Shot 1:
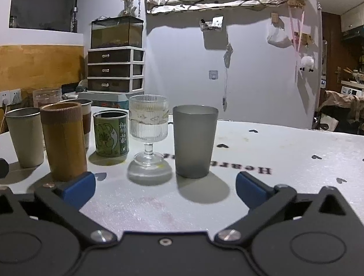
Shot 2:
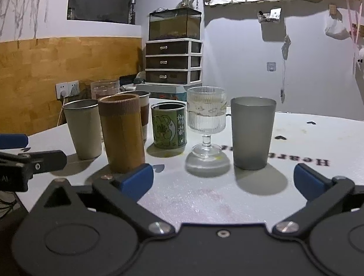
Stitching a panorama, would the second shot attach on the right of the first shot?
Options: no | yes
no

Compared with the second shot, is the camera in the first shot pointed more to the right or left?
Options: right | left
right

